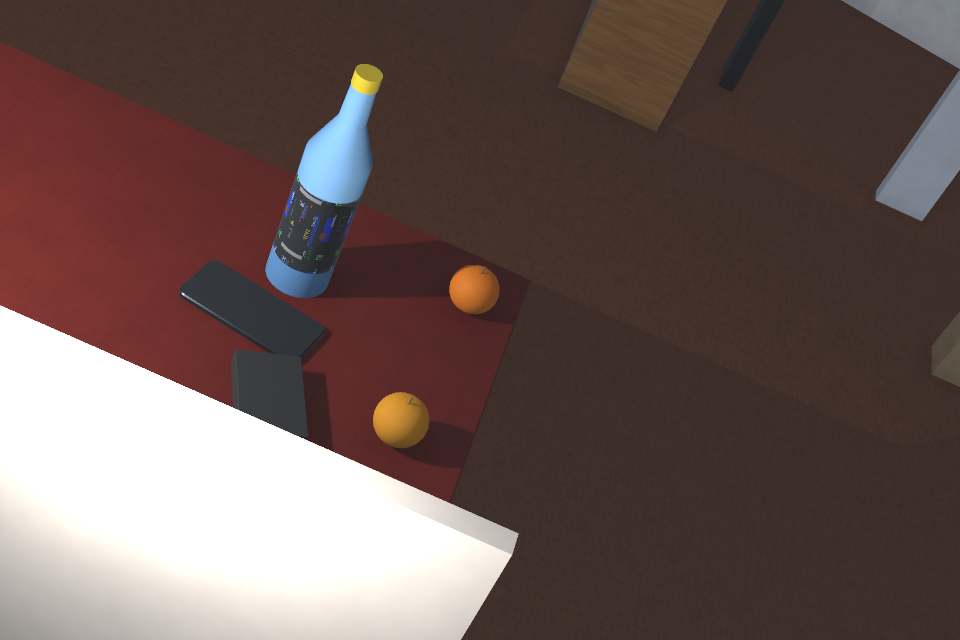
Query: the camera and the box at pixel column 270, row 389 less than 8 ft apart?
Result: Yes
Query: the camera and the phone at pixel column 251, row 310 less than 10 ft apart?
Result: Yes
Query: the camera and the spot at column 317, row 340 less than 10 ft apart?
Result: Yes
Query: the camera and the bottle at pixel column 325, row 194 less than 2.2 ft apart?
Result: No
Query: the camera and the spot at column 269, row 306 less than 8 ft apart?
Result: Yes
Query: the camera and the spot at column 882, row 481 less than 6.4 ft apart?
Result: No
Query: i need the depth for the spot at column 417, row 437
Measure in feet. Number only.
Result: 5.1
